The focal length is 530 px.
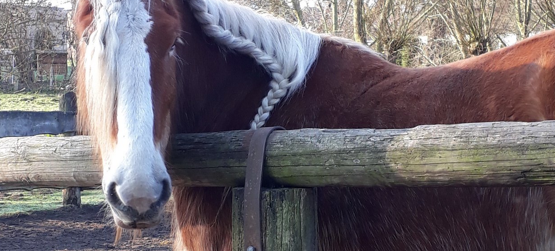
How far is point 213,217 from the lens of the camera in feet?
7.72

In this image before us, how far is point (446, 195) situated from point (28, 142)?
5.93 feet

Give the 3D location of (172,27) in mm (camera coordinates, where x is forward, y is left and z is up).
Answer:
(1946, 388, 363)

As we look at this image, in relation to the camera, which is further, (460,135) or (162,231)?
(162,231)

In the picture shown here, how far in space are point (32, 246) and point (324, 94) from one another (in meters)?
4.54

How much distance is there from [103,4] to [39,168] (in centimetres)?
83

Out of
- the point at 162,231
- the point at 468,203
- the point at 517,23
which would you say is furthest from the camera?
the point at 517,23

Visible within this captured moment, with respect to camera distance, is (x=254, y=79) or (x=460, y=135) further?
(x=254, y=79)

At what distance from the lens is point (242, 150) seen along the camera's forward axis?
78.0 inches

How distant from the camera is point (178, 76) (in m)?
2.19

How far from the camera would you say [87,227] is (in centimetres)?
660

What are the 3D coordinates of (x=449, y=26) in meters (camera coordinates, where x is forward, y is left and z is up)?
(9.46, -3.03, 1.75)

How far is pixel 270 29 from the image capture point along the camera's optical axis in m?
2.55

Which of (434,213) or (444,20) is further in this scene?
(444,20)

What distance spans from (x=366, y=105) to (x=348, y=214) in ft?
1.64

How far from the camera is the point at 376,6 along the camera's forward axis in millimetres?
10688

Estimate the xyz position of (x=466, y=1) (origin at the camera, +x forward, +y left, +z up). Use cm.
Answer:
(871, -306, 201)

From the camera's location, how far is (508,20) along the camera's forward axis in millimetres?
12678

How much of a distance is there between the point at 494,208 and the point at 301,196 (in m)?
0.82

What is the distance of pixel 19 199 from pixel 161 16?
23.9 ft

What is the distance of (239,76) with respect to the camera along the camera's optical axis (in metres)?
2.51

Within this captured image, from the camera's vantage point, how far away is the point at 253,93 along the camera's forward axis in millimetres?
2497

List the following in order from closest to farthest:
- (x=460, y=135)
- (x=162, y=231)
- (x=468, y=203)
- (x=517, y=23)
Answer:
(x=460, y=135) → (x=468, y=203) → (x=162, y=231) → (x=517, y=23)
